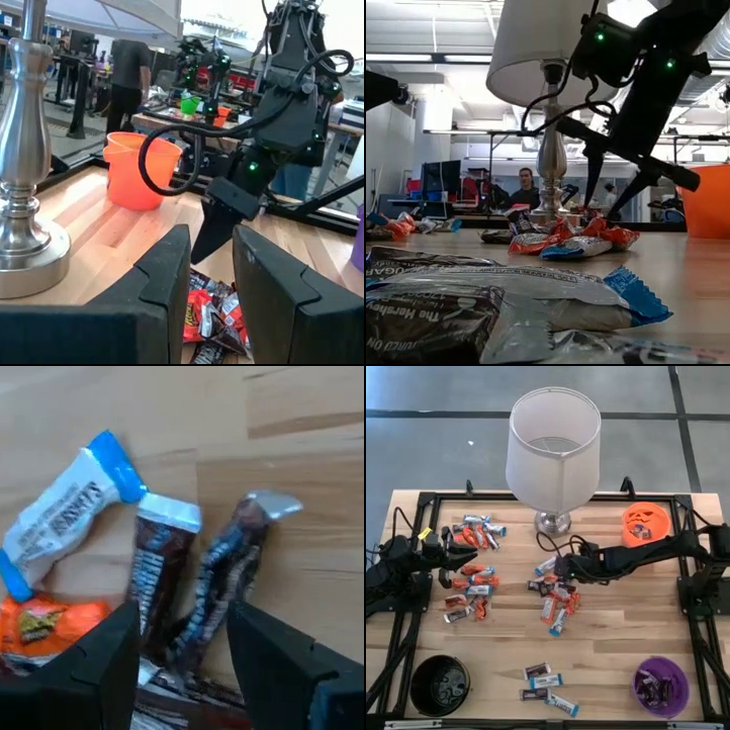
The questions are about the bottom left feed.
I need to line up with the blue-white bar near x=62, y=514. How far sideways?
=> left by 5.6 cm
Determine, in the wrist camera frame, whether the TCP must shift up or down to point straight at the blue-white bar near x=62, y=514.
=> up
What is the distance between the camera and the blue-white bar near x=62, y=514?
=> ~16.5 cm
